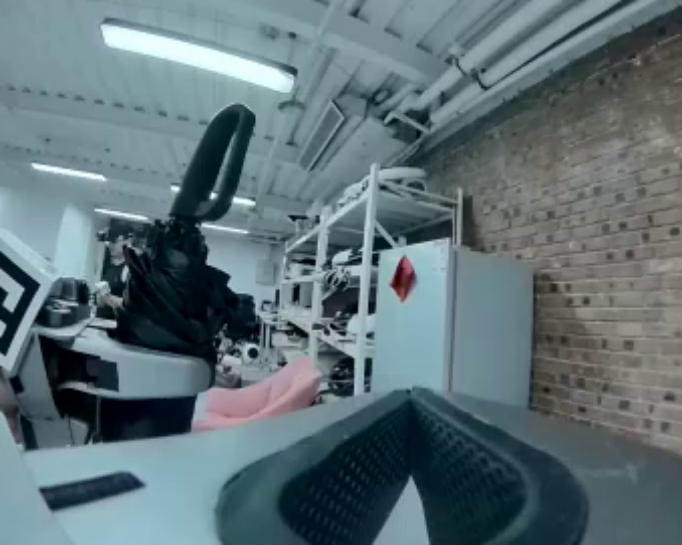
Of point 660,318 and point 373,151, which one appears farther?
point 373,151

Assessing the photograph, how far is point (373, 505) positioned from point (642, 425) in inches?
52.72

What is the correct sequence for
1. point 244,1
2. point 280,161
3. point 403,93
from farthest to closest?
point 280,161 > point 403,93 > point 244,1

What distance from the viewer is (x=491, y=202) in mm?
1594

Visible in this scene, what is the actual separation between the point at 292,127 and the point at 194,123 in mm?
1169

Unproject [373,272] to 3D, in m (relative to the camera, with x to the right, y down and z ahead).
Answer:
(0.163, 0.001, 1.559)

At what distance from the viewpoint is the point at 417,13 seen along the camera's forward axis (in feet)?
4.53

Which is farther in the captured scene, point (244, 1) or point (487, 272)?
point (244, 1)

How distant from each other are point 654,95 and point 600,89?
28.0 cm

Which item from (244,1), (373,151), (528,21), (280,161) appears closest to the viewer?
(528,21)

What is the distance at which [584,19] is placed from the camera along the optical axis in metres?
0.76

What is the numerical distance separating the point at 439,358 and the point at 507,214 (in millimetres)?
964

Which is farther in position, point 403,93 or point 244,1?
point 403,93

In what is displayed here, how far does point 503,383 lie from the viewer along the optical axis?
1.12m

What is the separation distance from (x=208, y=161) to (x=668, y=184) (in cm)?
138.1

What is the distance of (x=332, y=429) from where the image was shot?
85 mm

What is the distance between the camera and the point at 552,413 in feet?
3.64

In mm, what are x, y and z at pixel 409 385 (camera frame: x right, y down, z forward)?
(260, 456, 1168)

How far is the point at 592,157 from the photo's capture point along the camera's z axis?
0.99 metres

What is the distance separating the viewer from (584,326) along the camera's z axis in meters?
1.01

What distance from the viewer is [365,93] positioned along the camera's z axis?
2.25 metres

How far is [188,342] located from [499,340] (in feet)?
3.90

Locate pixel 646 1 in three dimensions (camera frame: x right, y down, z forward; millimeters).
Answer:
(1144, -1070, 521)
